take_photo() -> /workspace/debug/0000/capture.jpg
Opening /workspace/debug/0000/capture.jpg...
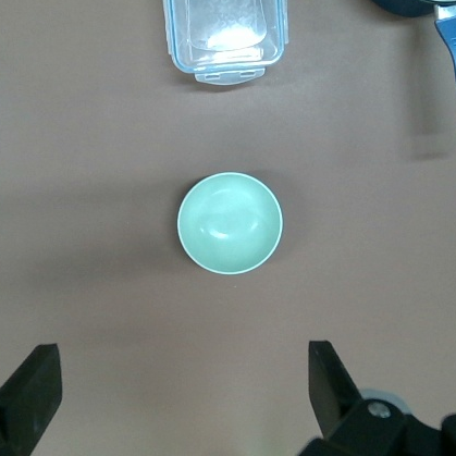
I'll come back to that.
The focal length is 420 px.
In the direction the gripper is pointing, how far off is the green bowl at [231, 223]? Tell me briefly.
About 43 centimeters, forward only.
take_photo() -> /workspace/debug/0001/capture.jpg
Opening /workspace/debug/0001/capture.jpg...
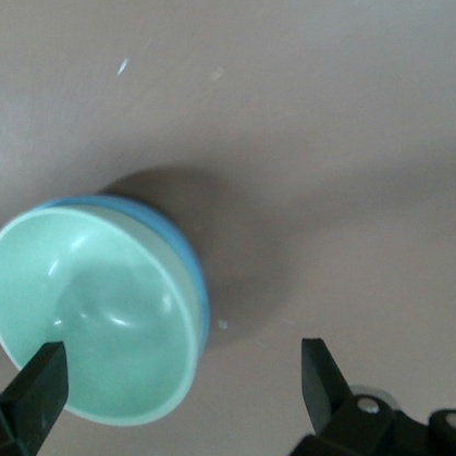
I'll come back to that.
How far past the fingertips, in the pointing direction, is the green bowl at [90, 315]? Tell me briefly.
Roughly 10 centimeters ahead of the tips.
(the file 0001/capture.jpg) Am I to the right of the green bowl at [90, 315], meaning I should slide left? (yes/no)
yes
